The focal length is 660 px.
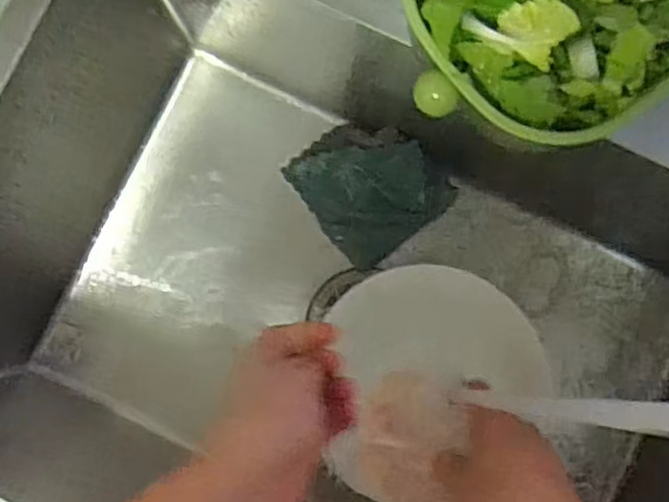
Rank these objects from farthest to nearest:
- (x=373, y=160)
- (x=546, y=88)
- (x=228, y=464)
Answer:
(x=373, y=160)
(x=546, y=88)
(x=228, y=464)

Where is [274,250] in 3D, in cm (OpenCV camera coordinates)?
(-5.6, 0.0, 62.0)

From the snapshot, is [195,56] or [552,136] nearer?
[552,136]

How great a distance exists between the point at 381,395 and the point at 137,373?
0.239 metres

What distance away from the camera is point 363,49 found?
0.587 meters

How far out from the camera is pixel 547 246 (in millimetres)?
601

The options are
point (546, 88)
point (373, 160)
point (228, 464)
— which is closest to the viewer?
point (228, 464)

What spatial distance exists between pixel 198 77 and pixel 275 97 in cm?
7.3

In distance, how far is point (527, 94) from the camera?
1.084ft

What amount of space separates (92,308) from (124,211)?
9.2 centimetres

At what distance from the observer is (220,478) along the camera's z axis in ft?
0.961

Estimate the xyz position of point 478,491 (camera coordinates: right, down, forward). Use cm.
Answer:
(8.4, 14.0, 38.6)

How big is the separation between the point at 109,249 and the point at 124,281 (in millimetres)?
32

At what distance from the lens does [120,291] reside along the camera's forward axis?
61.2 centimetres

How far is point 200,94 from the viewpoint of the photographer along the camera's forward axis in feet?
2.018

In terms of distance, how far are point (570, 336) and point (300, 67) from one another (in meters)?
0.348

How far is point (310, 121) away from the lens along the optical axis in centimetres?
61.8

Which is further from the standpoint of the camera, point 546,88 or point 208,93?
point 208,93

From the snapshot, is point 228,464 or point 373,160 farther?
point 373,160

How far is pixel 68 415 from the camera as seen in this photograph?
2.070ft

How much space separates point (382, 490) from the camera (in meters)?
0.468

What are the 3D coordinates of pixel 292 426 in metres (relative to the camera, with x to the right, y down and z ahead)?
(-0.020, 0.084, 0.321)

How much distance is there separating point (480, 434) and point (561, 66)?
8.54 inches
